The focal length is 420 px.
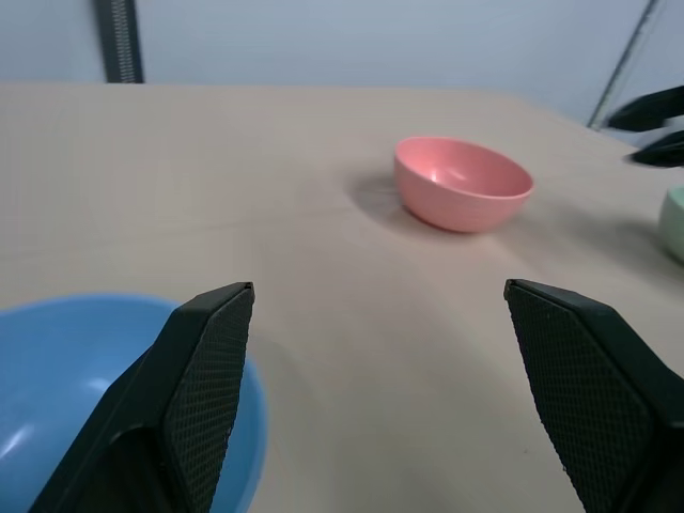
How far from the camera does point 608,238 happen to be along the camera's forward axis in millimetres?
414

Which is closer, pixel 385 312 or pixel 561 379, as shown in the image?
pixel 561 379

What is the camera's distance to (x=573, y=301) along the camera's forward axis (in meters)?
0.08

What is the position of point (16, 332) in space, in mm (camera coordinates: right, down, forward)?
(-145, 34, 186)

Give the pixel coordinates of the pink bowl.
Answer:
(462, 182)

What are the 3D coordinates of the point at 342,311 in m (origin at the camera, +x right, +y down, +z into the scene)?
(0.000, 0.035, 0.279)

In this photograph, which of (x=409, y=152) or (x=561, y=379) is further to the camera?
(x=409, y=152)

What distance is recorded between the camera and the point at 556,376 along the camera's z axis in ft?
0.26

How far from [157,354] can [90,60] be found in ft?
2.86

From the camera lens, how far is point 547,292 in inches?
3.41

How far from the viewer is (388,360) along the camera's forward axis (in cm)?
24.7

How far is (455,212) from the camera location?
1.173ft

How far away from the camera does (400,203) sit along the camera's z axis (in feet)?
1.35

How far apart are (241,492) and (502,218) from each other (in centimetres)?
31.0

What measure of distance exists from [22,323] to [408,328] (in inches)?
8.10

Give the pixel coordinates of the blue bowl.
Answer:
(64, 364)

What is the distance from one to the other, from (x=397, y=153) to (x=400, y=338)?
0.609 feet

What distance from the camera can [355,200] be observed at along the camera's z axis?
40.7 cm

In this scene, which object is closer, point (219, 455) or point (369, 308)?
point (219, 455)
